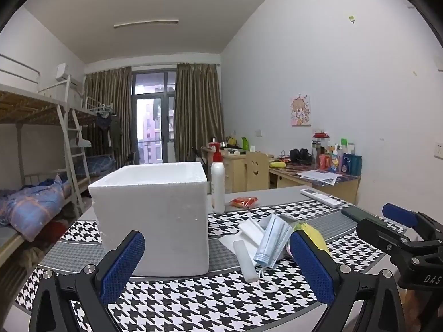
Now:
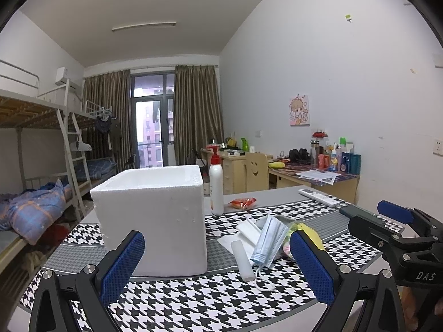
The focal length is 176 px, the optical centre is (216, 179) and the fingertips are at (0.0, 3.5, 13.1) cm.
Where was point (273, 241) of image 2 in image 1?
[277, 242]
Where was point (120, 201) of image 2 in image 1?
[121, 198]
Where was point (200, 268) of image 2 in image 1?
[201, 268]
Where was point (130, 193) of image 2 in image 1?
[130, 189]
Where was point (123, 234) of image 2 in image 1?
[123, 234]
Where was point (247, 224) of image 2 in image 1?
[249, 223]
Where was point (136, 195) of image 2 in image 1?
[136, 192]
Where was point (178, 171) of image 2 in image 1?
[180, 168]
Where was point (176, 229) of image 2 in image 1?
[178, 228]
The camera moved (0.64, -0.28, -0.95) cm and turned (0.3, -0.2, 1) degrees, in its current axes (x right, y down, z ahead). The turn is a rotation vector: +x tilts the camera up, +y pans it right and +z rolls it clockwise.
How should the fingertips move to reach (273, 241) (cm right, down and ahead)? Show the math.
Same point in image 1: (277, 242)
Lens distortion: small
Corrected for the turn = (277, 242) rotated by (-0.3, 0.2, -1) degrees = (279, 242)
Parallax in x = 279 - 273 = 6 px, too small to triangulate
Depth by eye: about 27.4 cm
Right of the camera: about 9.8 cm
Down from the camera: about 10.6 cm
From the fingertips = (right, down, depth) - fingertips = (9.8, 10.6, 27.4) - (0.0, 3.5, 13.1) = (9.8, 7.1, 14.3) cm
Between the fingers? no
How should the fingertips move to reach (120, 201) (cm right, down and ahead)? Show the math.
Same point in image 1: (121, 198)
Lens distortion: too large to triangulate
Depth by eye: about 21.6 cm
Right of the camera: about -13.3 cm
Down from the camera: about 2.9 cm
From the fingertips = (right, down, depth) - fingertips = (-13.3, 2.9, 21.6) - (0.0, 3.5, 13.1) = (-13.3, -0.6, 8.5) cm
Between the fingers? no
